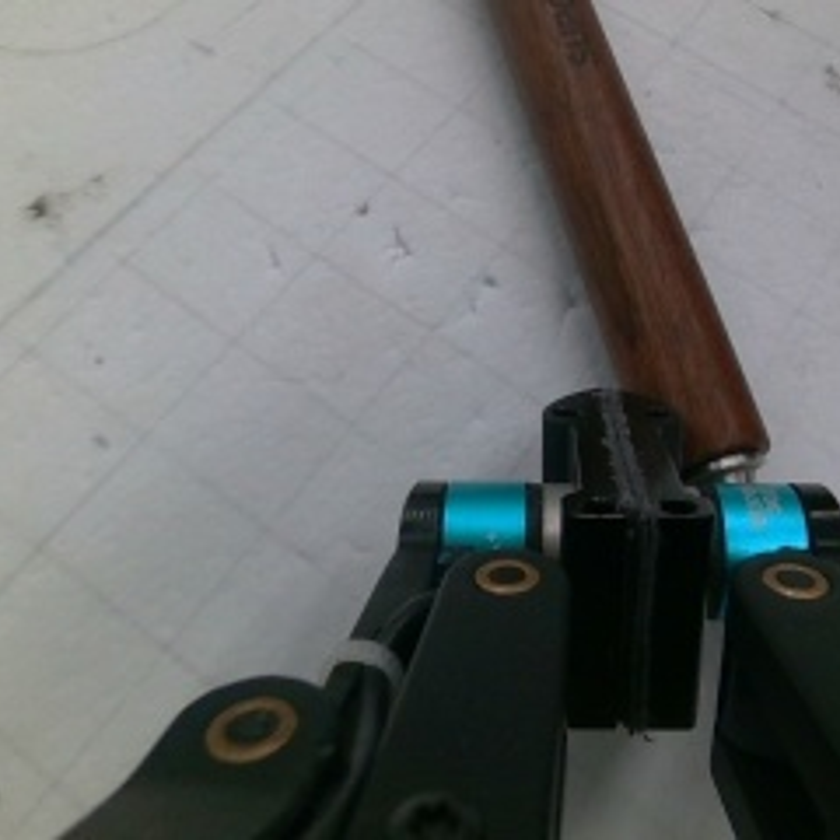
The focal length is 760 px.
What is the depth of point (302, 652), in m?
0.102
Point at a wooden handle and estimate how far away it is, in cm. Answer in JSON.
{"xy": [670, 344], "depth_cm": 9.3}
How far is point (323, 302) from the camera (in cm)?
12.2
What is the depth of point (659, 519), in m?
0.070
